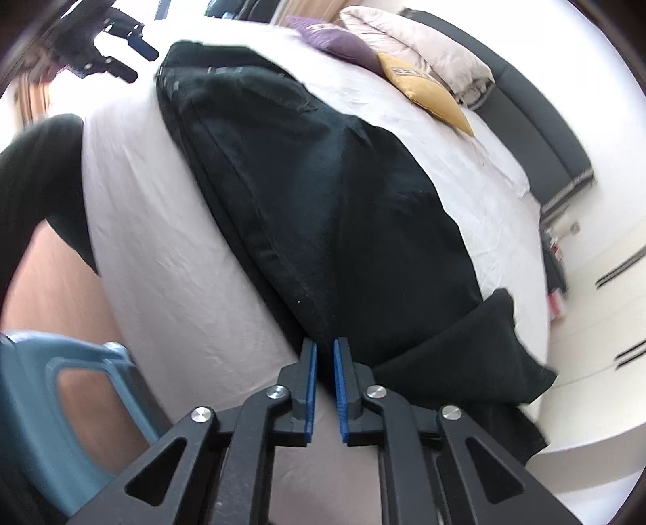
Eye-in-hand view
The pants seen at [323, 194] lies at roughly 0.168 metres from the camera.
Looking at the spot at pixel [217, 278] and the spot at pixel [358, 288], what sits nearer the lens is the spot at pixel [217, 278].
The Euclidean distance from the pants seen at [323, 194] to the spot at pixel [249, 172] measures 0.055 metres.
